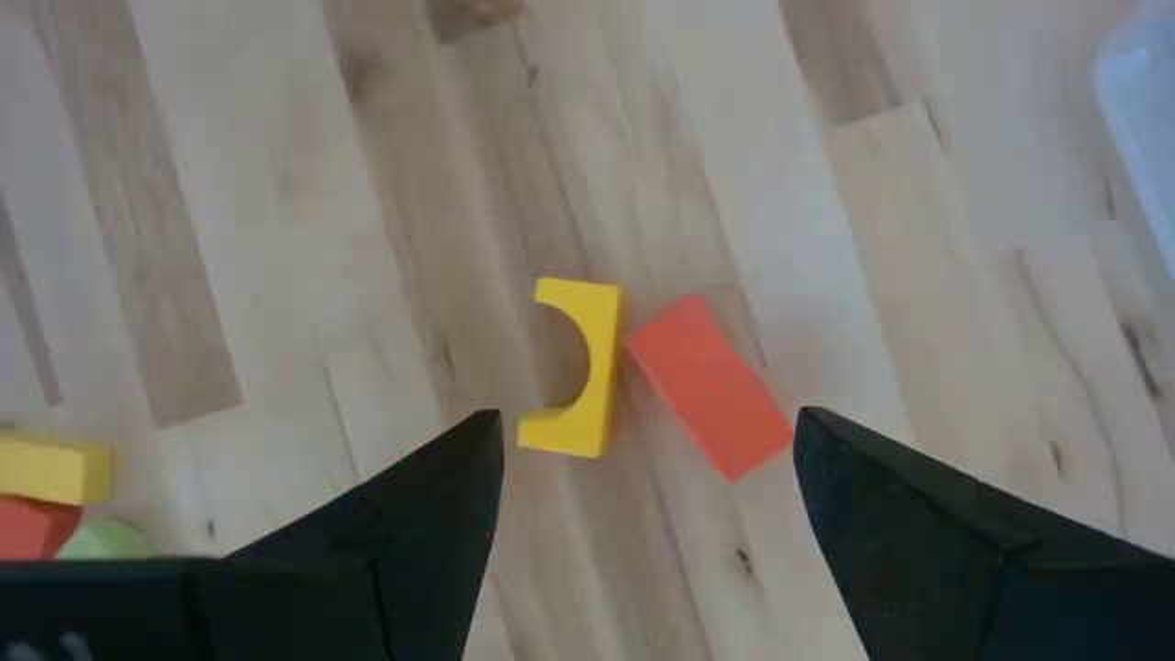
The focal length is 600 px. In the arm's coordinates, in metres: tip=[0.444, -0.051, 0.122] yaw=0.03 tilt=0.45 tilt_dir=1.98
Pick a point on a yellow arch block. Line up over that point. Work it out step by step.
Yellow arch block: at (603, 371)
Spot straight below the gripper: (674, 404)
Gap right in the picture ~ -0.025 m
Gap up in the picture ~ 0.011 m
Picture right, in the arm's axes = (cos(yaw), sin(yaw)) = (cos(0.03), sin(0.03)) = (1.000, 0.030)
Picture up, in the arm's axes = (-sin(yaw), cos(yaw)) = (-0.030, 1.000)
Move = gap right * picture right + gap up * picture up = -0.025 * (1.000, 0.030) + 0.011 * (-0.030, 1.000) = (-0.025, 0.010) m
Target = tip + move = (0.444, -0.051) + (-0.025, 0.010) = (0.419, -0.041) m
Distance to move = sqrt((-0.025)**2 + 0.010**2) = 0.027 m
Already lined up (within 0.02 m)? 0.027 >= 0.02, so no
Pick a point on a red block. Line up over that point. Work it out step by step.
Red block: at (707, 384)
Spot straight below the gripper: (674, 404)
Gap right in the picture ~ 0.011 m
Gap up in the picture ~ 0.007 m
Picture right, in the arm's axes = (cos(yaw), sin(yaw)) = (cos(0.03), sin(0.03)) = (1.000, 0.030)
Picture up, in the arm's axes = (-sin(yaw), cos(yaw)) = (-0.030, 1.000)
Move = gap right * picture right + gap up * picture up = 0.011 * (1.000, 0.030) + 0.007 * (-0.030, 1.000) = (0.011, 0.007) m
Target = tip + move = (0.444, -0.051) + (0.011, 0.007) = (0.455, -0.044) m
Distance to move = sqrt(0.011**2 + 0.007**2) = 0.013 m
Already lined up (within 0.02 m)? 0.013 < 0.02, so yes
